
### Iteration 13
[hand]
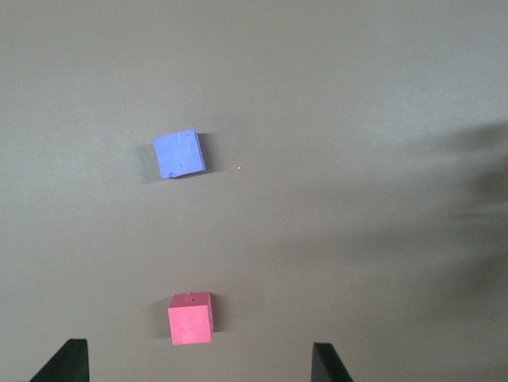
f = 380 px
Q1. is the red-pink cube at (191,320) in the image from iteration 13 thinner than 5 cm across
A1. no


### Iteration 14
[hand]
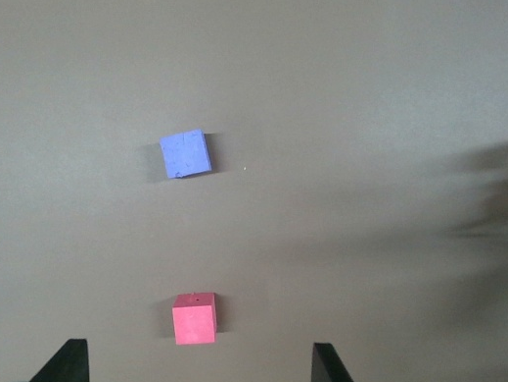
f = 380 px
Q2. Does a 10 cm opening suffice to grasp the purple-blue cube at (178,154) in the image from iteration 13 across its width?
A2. yes

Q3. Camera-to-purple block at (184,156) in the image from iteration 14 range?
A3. 54.5 cm

